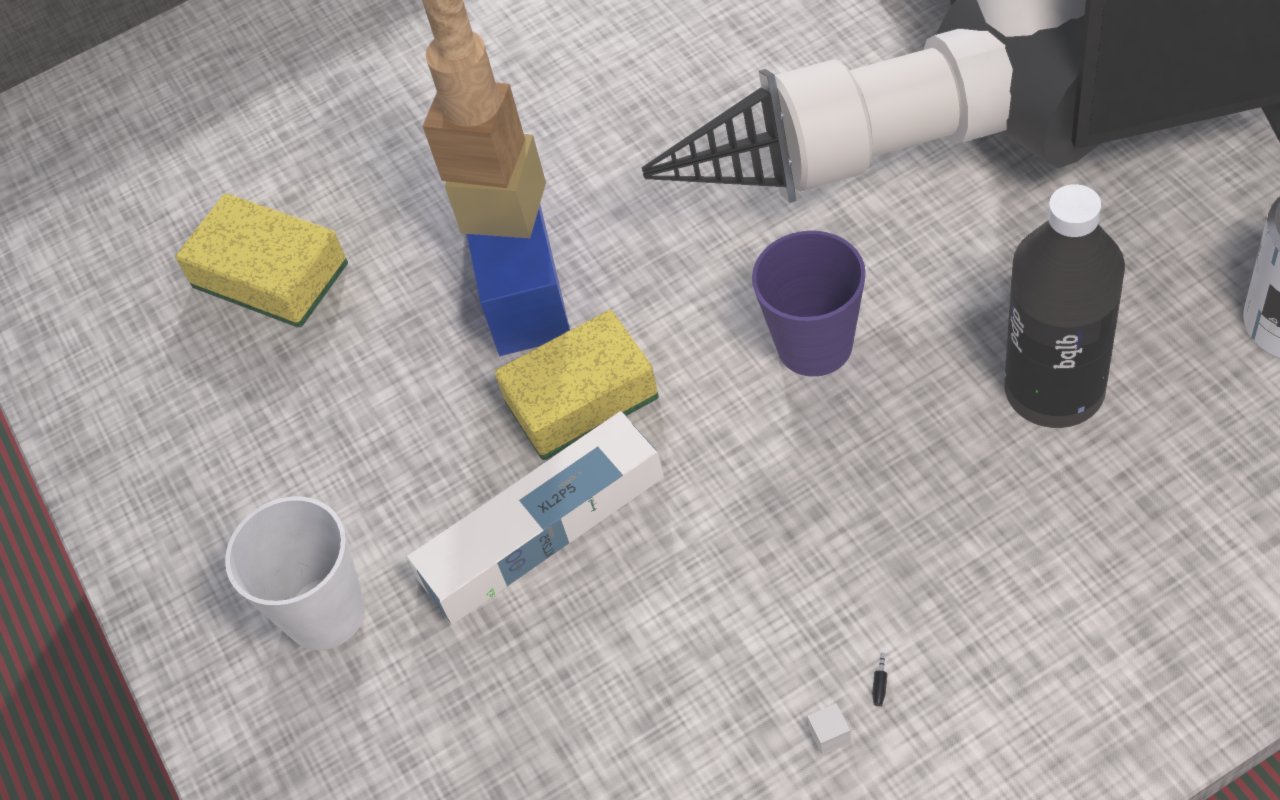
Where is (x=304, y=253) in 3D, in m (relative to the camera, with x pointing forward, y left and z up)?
(1.311, 0.253, 0.110)

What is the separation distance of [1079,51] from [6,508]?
1418 millimetres

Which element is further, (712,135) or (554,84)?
(554,84)

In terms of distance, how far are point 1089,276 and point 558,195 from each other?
1.506 ft

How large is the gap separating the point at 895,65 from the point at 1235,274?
0.933 ft

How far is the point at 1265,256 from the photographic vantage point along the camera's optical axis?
44.71 inches

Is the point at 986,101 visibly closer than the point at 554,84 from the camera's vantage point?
Yes

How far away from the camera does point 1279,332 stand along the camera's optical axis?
1.17m

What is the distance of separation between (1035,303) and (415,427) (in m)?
0.45

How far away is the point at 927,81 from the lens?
1.21 metres

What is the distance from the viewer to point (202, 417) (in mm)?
1288

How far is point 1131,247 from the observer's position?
1.26 m

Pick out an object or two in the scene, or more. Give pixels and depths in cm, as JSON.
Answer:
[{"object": "cup", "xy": [810, 290], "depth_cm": 124.1}, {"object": "plug", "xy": [879, 683], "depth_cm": 109.1}]

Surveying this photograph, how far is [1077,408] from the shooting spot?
1.17 meters

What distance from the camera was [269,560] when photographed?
3.787ft

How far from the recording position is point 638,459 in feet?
3.85

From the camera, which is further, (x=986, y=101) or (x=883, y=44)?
(x=883, y=44)

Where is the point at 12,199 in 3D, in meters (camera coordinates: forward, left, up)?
(1.440, 0.519, 0.166)
